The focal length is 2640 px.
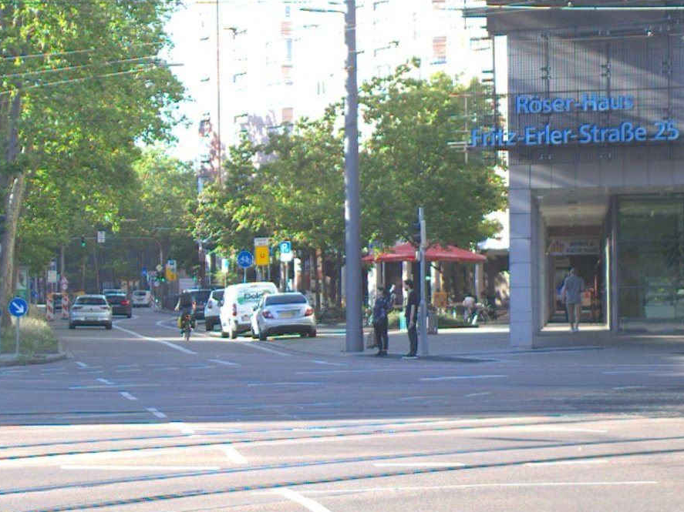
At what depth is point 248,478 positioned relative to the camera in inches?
849

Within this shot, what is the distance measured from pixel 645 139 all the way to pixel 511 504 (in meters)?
44.9

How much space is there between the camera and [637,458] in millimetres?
24064

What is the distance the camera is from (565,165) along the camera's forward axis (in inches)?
2553

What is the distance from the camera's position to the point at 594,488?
789 inches

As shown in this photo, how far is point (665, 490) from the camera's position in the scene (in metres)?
19.9

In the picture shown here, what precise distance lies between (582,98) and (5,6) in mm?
22121

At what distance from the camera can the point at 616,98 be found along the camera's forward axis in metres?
62.8

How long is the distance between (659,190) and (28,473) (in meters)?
48.0

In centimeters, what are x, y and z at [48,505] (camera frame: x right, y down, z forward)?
(-216, 182, 1932)

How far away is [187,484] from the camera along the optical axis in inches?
832

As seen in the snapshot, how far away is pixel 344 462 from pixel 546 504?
5.41 meters

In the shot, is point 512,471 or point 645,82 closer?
point 512,471

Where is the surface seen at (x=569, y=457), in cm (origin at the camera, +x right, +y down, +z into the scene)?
(209, 184, 2430)

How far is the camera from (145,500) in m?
19.9

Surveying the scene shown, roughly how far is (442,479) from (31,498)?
351cm

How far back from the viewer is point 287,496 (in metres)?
20.0

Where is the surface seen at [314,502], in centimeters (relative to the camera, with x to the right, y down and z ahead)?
(-20, 179, 1929)

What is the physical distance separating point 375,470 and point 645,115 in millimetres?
42180
